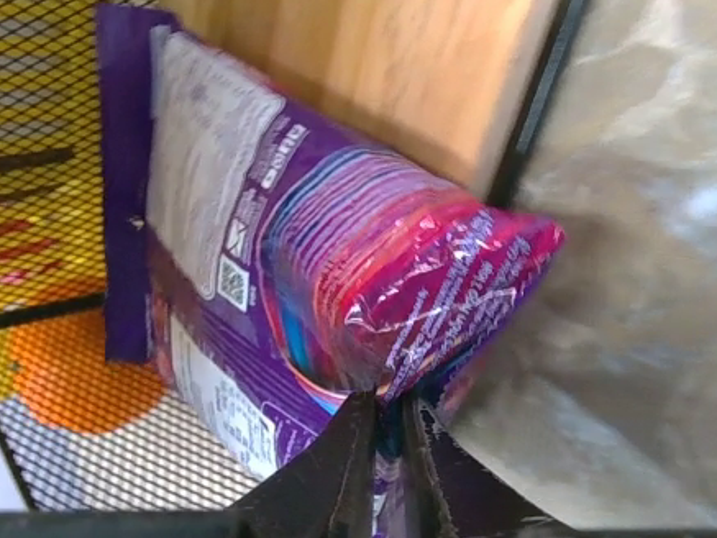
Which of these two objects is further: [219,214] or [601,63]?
[219,214]

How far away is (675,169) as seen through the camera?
4.78 inches

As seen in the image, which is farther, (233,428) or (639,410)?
(233,428)

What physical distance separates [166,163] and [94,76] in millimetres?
129

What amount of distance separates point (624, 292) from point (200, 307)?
0.391 ft

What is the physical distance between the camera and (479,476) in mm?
90

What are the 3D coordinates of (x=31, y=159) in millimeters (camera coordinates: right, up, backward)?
(-148, 49, -306)

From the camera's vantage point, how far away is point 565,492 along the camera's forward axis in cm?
15.5

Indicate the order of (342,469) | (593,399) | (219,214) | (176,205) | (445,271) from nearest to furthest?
(342,469), (445,271), (593,399), (219,214), (176,205)

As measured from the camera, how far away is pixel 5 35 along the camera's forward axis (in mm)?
273

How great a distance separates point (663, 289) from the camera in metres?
0.127

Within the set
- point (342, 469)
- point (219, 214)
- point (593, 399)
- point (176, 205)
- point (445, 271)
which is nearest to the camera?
point (342, 469)

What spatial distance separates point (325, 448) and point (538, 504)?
39mm

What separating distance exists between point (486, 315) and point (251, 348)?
0.070 metres

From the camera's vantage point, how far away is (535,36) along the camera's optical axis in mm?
128

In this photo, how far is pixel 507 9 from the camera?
127 mm

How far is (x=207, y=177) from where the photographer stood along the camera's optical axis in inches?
7.19

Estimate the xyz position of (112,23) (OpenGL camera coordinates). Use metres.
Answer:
(-0.076, 0.076, -0.211)

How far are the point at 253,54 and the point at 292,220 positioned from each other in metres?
0.070

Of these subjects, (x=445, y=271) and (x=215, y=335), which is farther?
(x=215, y=335)

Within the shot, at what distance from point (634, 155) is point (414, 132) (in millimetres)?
49

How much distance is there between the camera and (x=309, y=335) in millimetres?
148

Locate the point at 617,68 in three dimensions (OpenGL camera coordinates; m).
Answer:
(0.051, 0.039, -0.127)
